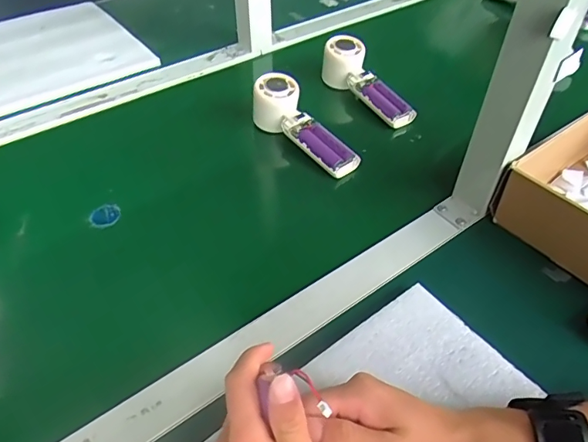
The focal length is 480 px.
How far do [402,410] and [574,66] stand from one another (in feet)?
2.120

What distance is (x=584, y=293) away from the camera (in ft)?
1.452

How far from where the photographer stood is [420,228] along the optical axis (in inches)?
19.91

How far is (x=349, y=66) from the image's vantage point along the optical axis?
66.5cm

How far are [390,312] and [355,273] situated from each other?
0.204ft

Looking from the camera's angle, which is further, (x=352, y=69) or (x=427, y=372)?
(x=352, y=69)

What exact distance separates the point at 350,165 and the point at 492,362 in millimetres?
270

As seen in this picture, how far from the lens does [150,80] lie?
67.9 cm

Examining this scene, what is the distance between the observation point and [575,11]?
359mm

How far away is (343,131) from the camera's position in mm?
731

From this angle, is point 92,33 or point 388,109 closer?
point 388,109

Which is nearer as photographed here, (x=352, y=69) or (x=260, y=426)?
(x=260, y=426)

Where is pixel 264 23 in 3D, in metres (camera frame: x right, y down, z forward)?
(-0.045, -0.301, 0.729)

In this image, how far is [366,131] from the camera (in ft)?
2.239

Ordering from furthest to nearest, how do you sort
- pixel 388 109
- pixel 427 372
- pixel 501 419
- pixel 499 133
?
1. pixel 388 109
2. pixel 499 133
3. pixel 427 372
4. pixel 501 419

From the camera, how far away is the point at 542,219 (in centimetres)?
45.0

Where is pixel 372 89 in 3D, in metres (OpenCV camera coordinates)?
(0.106, -0.177, 0.643)

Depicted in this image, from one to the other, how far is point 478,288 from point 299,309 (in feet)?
0.588

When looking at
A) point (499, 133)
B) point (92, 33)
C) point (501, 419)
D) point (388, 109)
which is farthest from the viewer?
point (92, 33)

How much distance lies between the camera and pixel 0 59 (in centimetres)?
72.7

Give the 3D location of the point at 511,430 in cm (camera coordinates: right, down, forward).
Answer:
(13.6, 13.0, 29.8)

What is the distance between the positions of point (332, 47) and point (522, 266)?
0.384 meters

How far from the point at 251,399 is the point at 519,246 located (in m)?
0.336
